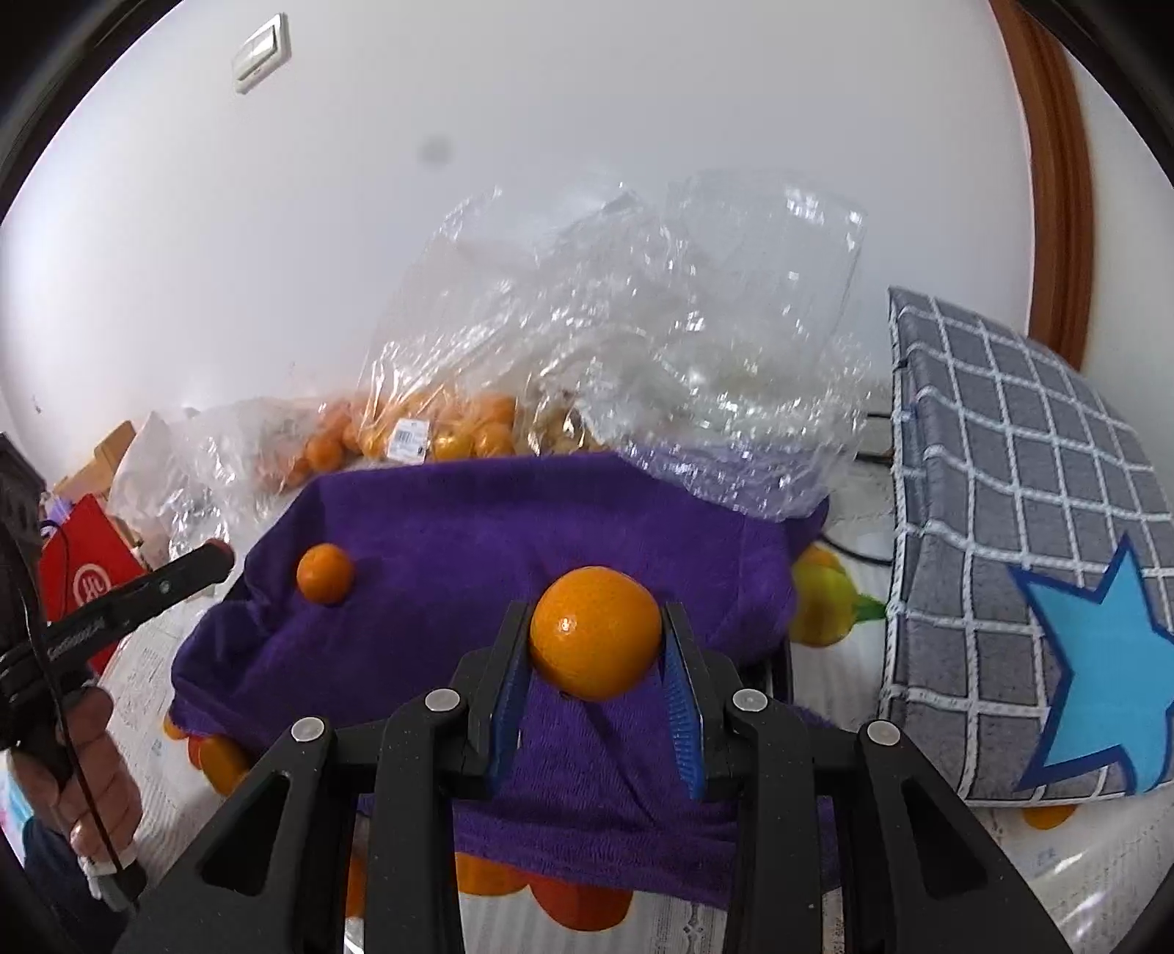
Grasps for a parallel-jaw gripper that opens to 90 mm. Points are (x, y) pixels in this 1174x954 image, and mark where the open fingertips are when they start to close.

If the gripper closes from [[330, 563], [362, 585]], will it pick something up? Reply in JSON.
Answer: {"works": true}

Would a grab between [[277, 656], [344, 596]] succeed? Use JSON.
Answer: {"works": false, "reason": "finger_hits_object"}

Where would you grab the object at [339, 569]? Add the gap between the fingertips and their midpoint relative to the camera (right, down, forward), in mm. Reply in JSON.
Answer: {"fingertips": [[299, 613], [366, 557]], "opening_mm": 61, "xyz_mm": [-171, 56, 254]}

